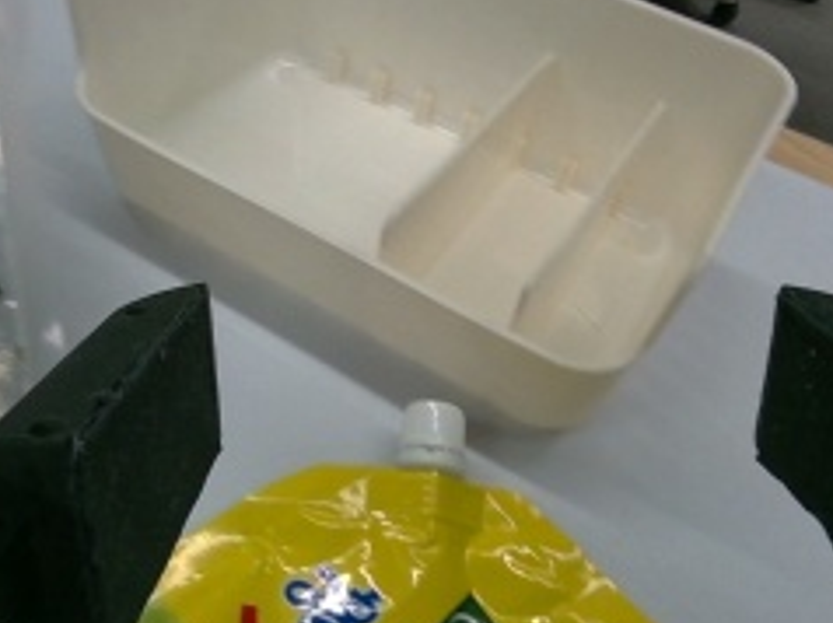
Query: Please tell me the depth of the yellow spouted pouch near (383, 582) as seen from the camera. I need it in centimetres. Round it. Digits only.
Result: 21
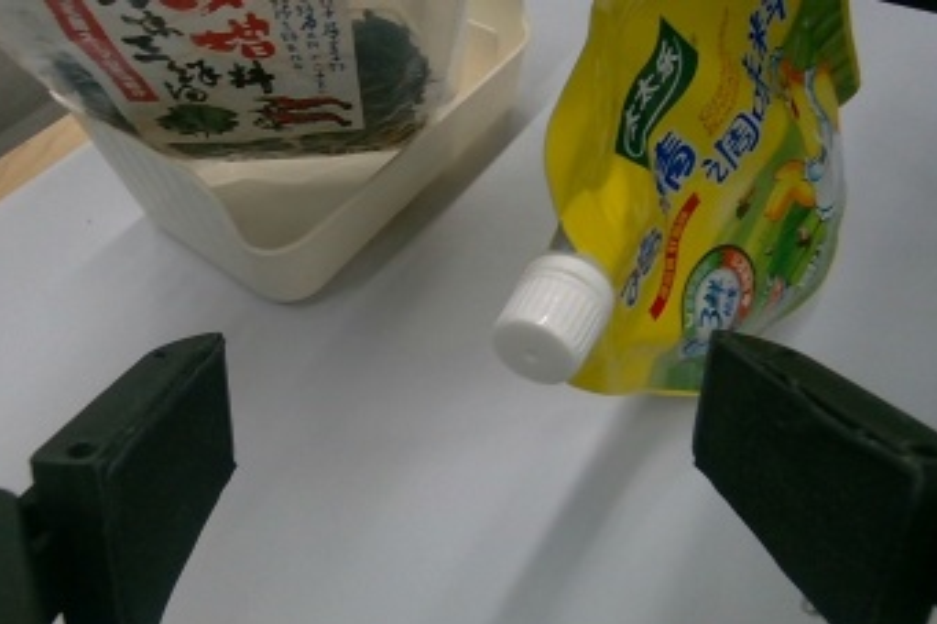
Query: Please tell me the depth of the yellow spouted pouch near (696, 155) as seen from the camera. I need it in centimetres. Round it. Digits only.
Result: 16
